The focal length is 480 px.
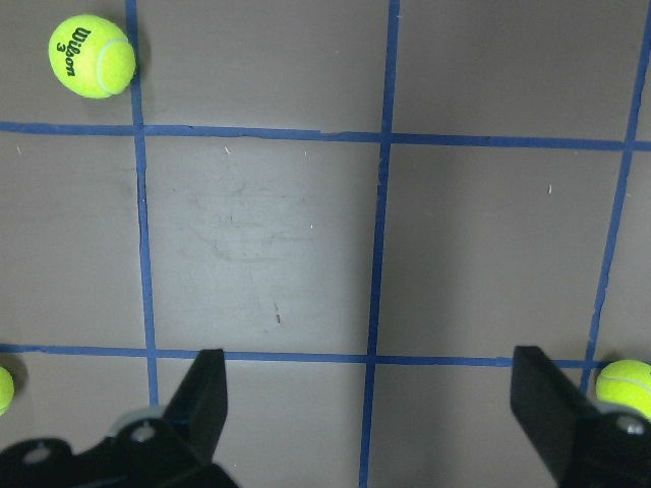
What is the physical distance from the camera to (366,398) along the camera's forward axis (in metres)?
0.53

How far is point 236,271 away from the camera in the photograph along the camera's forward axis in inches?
19.44

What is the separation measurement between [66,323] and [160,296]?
0.11 metres

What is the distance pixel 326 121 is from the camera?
18.02 inches

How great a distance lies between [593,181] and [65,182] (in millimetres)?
524

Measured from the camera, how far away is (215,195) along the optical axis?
1.555 ft

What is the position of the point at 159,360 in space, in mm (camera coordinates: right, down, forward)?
(-190, 128, 517)

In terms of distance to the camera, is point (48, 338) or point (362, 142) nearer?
point (362, 142)

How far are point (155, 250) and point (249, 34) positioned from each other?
23.2cm

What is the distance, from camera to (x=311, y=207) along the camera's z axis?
1.569 ft

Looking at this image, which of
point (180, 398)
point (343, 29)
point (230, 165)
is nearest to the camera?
point (180, 398)

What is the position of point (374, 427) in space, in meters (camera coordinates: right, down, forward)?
(0.046, 0.210, 0.540)

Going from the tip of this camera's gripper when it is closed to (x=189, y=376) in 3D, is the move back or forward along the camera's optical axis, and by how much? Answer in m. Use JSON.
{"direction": "back", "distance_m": 0.034}

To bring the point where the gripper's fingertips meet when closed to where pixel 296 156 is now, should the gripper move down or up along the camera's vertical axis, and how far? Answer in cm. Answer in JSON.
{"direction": "up", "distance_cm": 12.3}

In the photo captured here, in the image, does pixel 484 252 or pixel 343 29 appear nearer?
pixel 343 29

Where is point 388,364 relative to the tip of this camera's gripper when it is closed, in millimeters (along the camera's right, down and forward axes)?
(48, 95, 362)

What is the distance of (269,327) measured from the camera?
0.51 metres

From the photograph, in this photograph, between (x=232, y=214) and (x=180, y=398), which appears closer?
(x=180, y=398)

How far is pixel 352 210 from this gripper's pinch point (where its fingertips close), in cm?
32.8

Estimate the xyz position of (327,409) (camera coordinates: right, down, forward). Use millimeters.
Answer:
(-8, 187, 534)

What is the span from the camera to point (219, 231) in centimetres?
48.3

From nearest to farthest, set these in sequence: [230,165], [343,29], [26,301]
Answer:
[343,29] → [230,165] → [26,301]

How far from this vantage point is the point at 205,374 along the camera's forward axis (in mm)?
126

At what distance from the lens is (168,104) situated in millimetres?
452

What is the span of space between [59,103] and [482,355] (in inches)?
19.65

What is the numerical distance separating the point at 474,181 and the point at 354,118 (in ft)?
0.44

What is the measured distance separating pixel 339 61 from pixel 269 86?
0.07 m
